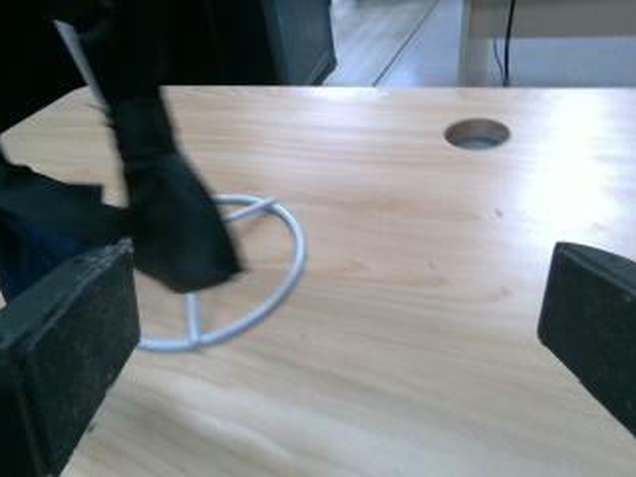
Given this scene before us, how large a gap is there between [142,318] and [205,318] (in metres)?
0.042

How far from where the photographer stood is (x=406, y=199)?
300mm

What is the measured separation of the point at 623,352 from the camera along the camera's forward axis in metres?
0.077

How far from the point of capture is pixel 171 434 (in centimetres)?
20.0

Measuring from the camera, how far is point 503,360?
20.3 centimetres

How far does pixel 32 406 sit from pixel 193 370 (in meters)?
0.173

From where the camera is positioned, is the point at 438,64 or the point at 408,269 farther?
the point at 438,64

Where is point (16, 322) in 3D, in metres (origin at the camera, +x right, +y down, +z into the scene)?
(-0.044, 0.012, 0.061)

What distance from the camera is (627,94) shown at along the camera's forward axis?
0.355 meters

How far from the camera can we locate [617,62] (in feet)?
5.625

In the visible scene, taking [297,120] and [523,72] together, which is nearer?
[297,120]

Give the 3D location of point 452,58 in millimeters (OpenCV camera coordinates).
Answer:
(613, -825, 1994)

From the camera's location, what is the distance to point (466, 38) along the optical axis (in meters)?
1.326

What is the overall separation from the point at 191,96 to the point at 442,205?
0.346 metres

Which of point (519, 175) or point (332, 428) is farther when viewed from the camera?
point (519, 175)

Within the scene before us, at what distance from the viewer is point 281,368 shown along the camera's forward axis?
0.217 m

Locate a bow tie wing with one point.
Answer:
(169, 225)

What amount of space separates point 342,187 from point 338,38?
7.920 feet
